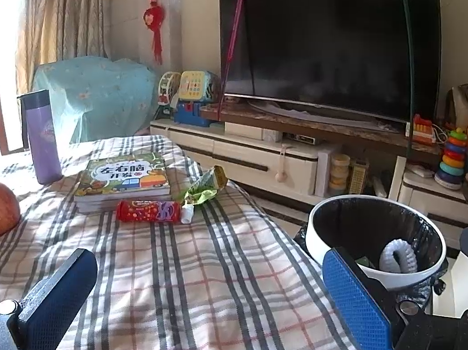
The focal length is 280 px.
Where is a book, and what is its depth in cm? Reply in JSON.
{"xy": [109, 180], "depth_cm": 46.7}
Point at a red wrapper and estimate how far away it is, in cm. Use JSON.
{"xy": [131, 211], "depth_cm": 38.5}
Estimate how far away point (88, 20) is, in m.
2.24
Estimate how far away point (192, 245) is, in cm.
33.8
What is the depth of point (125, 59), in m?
2.26
